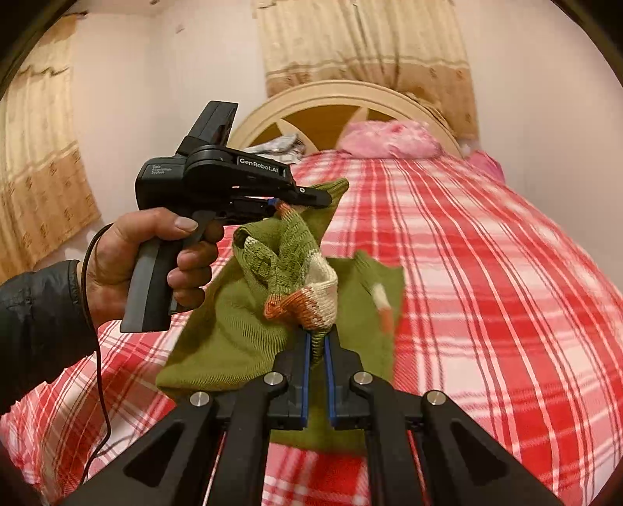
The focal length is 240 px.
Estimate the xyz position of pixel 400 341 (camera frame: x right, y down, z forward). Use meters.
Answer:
(0.088, 0.074, 0.222)

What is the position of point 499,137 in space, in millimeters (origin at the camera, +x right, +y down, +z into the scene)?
(1370, -953, 1160)

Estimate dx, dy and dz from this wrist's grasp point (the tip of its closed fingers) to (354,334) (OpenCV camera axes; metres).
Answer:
(0.037, 0.025, 0.084)

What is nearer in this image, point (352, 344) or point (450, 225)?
point (352, 344)

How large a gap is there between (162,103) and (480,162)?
2670mm

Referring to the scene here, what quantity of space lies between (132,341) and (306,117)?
1.665m

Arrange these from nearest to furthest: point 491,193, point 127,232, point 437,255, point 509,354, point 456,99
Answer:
1. point 127,232
2. point 509,354
3. point 437,255
4. point 491,193
5. point 456,99

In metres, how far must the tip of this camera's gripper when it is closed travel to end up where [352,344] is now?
0.087

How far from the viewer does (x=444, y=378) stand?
173 mm

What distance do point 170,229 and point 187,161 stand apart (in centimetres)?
4.5

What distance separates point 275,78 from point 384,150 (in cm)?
103.5

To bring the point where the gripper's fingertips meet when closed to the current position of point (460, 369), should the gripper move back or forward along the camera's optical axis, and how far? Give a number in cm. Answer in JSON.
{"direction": "forward", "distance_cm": 4.5}

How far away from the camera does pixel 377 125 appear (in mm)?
1223

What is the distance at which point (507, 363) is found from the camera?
161 mm

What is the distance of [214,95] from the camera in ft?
4.808

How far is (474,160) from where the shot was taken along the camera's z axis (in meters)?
1.180

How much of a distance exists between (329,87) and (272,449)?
179.1cm

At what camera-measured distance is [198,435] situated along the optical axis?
48 mm

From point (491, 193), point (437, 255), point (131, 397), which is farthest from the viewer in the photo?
point (491, 193)

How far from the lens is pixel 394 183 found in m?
0.681

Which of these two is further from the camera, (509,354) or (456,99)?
(456,99)

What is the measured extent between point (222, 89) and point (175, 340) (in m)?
1.996

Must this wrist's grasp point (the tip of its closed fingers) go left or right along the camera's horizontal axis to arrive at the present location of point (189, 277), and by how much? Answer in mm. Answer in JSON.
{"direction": "left", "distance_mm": 87}

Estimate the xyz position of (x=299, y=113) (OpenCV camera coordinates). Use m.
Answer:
(-0.100, -1.084, 1.436)

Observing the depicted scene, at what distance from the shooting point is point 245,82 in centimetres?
138.4

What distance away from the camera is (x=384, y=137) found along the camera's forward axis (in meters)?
1.101

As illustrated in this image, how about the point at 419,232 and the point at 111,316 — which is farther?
the point at 419,232
